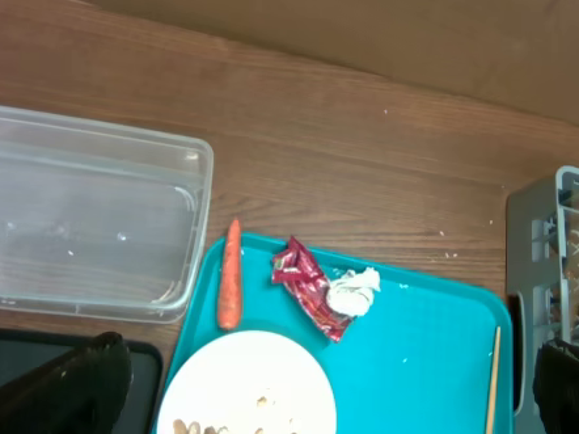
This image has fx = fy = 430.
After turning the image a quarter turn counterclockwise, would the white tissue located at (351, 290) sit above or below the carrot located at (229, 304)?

above

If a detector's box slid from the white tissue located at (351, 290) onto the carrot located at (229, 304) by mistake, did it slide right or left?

left

